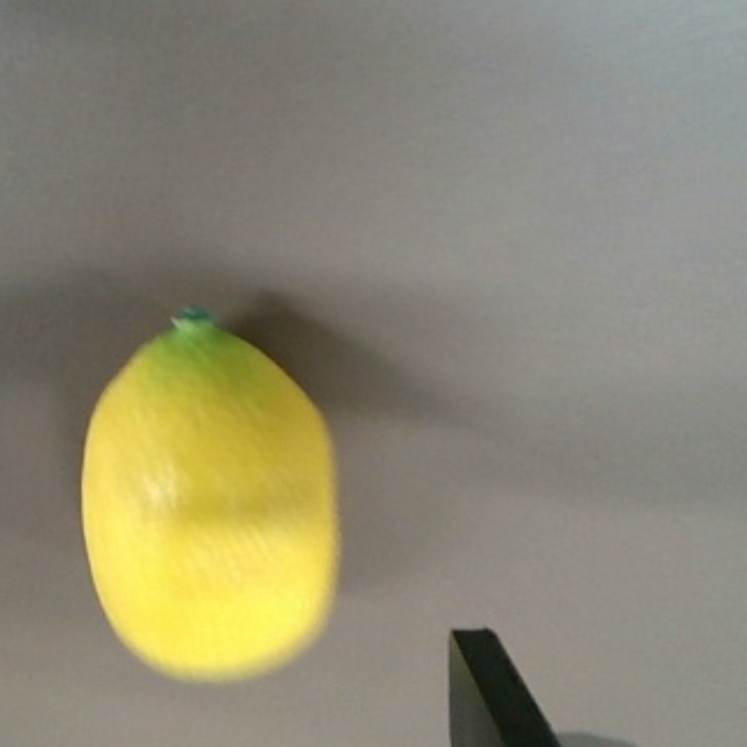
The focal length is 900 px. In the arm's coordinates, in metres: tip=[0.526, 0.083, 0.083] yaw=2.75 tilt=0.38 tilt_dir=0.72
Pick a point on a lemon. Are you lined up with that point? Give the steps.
Lemon: at (210, 492)
Spot straight below the gripper: (217, 535)
Error right in the image ≈ -0.002 m
Error up in the image ≈ 0.008 m
Image right, in the arm's axes = (cos(yaw), sin(yaw)) = (cos(2.75), sin(2.75)) = (-0.924, 0.382)
Image up, in the arm's axes = (-sin(yaw), cos(yaw)) = (-0.382, -0.924)
Move = error right × image right + error up × image up = -0.002 × (-0.924, 0.382) + 0.008 × (-0.382, -0.924) = (-0.001, -0.008) m
Goal = tip + move = (0.526, 0.083) + (-0.001, -0.008) = (0.525, 0.075) m
Distance to move = √((-0.001)² + (-0.008)²) = 0.008 m
Lined up (within 0.02 m)? 0.008 < 0.02, so yes
